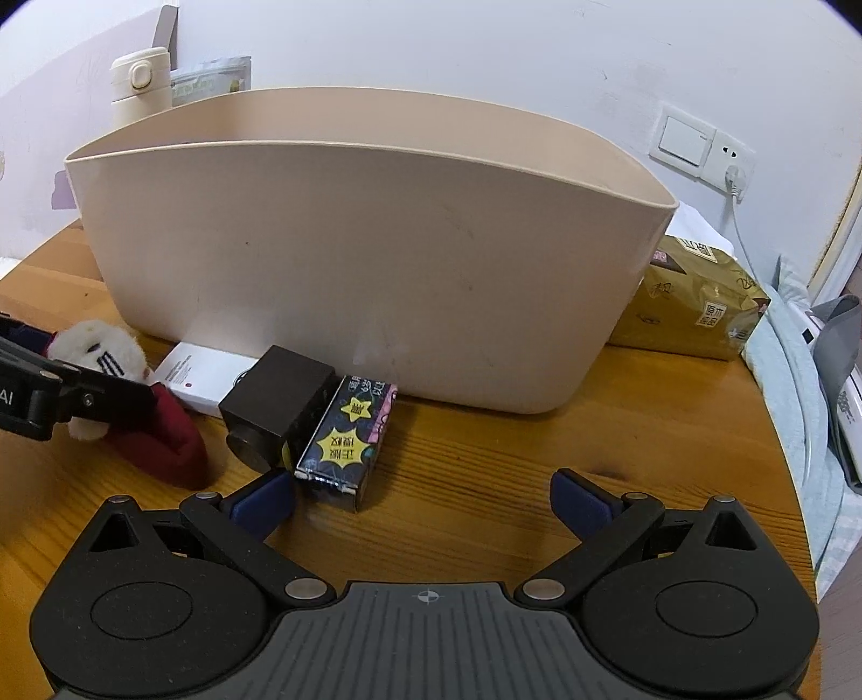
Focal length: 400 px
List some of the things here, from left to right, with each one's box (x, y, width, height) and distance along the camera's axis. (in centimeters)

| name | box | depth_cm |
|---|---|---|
| beige plastic bin | [66, 88, 611, 325] | 12.2 |
| white box | [150, 342, 107, 75] | 16.9 |
| clear plastic pouch | [171, 56, 80, 51] | 31.5 |
| black box | [219, 346, 120, 126] | 14.1 |
| small black printed box | [295, 376, 102, 136] | 13.9 |
| white light switch | [659, 117, 50, 49] | 40.2 |
| white wall socket | [699, 131, 57, 61] | 38.7 |
| white charging plug | [725, 165, 22, 37] | 40.1 |

